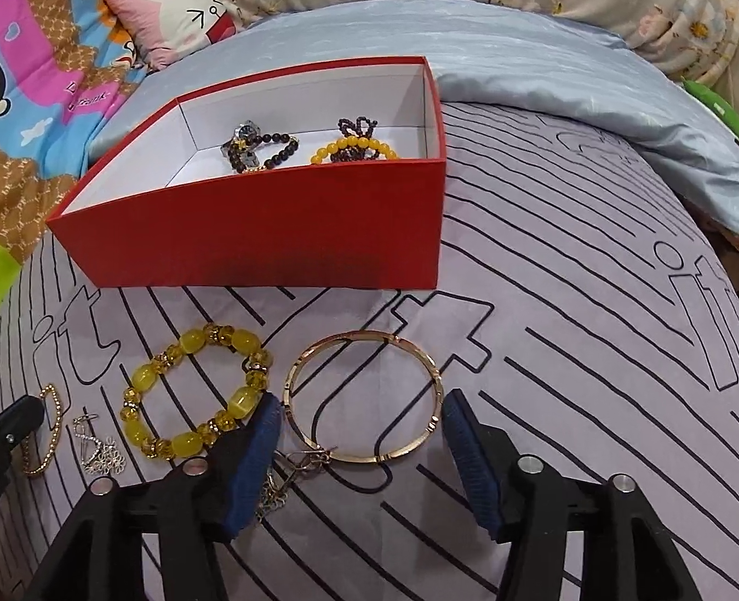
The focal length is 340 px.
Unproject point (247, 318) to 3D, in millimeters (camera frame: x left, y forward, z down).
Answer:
(57, 153, 8)

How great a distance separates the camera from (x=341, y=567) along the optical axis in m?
0.09

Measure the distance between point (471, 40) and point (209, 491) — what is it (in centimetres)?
58.3

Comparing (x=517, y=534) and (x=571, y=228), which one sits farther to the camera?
(x=571, y=228)

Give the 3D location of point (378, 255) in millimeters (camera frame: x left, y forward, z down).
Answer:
(-4, 138, -18)

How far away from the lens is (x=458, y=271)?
15.9cm

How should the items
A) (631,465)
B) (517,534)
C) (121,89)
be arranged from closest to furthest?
1. (517,534)
2. (631,465)
3. (121,89)

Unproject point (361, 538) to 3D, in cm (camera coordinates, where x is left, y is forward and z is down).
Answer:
(0.2, 9.6, 8.1)

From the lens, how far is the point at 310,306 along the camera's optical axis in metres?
0.15

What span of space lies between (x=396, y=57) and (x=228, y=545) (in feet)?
1.02

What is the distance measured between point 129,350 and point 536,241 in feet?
0.75

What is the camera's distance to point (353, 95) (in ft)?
0.79

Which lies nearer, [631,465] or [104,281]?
[631,465]

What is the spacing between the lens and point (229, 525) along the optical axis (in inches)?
2.32

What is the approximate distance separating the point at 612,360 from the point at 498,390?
0.193 ft

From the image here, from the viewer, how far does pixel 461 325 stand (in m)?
0.14

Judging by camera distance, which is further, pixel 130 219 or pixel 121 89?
pixel 121 89

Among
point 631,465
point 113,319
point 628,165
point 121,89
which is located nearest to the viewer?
point 631,465

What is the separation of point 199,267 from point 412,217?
10.7 cm

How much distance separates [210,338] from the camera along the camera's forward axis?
14.4cm

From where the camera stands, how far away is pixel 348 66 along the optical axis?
221 mm

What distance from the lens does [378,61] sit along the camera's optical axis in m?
0.22

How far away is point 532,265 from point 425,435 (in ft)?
0.33
